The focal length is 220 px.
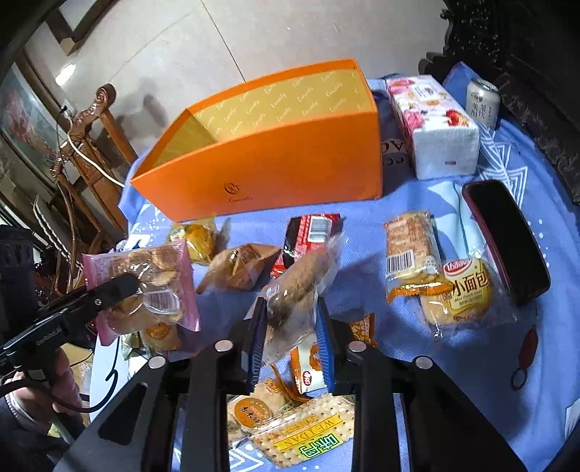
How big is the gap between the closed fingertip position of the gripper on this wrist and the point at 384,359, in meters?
0.07

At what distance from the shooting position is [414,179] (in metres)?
0.24

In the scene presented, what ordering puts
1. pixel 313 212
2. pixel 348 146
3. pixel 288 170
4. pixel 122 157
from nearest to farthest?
pixel 348 146 → pixel 288 170 → pixel 313 212 → pixel 122 157

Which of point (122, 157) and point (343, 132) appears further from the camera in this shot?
point (122, 157)

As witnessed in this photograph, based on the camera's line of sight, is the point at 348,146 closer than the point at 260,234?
Yes

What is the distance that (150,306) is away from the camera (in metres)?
0.15

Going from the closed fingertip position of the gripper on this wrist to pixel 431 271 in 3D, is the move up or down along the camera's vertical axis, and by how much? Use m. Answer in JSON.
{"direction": "up", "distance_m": 0.019}

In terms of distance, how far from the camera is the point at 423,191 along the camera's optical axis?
0.23 meters

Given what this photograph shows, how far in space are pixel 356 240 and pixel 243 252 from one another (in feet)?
0.39

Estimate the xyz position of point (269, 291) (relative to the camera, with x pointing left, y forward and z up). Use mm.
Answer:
(13, 129, -26)

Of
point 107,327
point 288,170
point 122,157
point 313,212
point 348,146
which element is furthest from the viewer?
point 122,157

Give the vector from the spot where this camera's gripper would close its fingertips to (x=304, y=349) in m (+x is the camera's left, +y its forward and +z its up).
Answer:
(-0.011, 0.059, -0.056)

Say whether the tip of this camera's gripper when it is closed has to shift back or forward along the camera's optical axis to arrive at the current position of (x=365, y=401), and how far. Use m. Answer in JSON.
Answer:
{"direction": "back", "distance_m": 0.078}

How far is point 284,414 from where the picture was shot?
0.487 ft

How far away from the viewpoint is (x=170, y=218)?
0.34 m

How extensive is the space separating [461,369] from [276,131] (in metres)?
0.27

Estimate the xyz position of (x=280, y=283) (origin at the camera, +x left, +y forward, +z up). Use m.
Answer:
(0.007, 0.131, -0.021)

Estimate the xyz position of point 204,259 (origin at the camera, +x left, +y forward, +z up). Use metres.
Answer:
(0.110, 0.270, -0.015)

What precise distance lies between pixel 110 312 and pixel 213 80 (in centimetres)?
53.5

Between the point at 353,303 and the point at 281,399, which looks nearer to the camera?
the point at 281,399

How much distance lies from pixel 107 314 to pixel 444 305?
0.898 ft

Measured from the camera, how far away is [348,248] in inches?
9.14

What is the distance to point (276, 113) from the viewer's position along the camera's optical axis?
14.55 inches

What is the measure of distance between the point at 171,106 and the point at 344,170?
566mm

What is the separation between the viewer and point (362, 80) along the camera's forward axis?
21.1cm

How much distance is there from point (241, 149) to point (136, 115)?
0.61 m

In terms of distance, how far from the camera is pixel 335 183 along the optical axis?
0.24m
